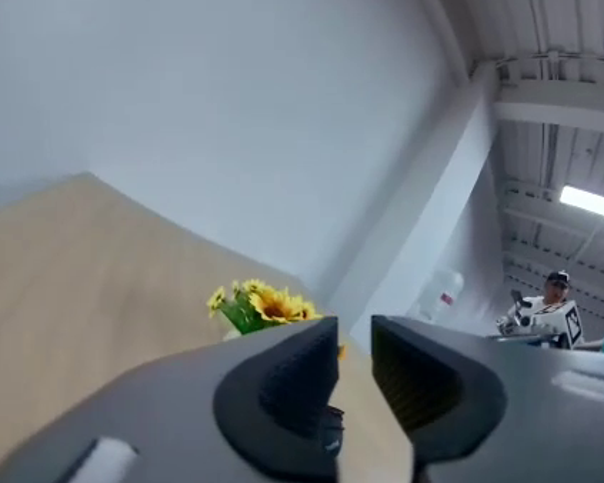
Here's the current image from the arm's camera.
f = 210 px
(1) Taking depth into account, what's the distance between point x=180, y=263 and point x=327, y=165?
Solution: 29.3 inches.
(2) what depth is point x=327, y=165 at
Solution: 38.9 inches.
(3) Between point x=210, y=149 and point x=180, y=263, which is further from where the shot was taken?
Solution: Point x=210, y=149.
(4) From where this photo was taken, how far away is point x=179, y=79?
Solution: 23.5 inches.
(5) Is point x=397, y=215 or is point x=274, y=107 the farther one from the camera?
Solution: Point x=397, y=215.
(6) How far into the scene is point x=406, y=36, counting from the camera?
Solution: 32.9 inches.
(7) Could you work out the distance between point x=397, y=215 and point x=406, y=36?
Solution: 43.7 inches.
